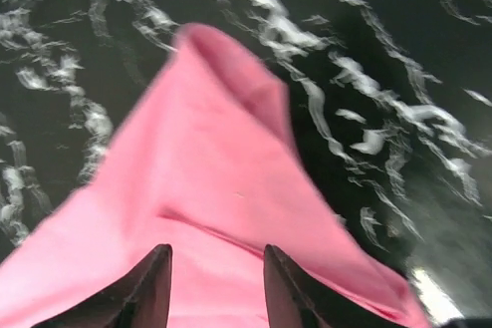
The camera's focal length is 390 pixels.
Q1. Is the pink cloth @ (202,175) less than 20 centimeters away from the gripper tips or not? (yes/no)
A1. yes

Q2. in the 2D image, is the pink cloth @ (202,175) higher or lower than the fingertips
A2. higher

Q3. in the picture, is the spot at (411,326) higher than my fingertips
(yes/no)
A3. no

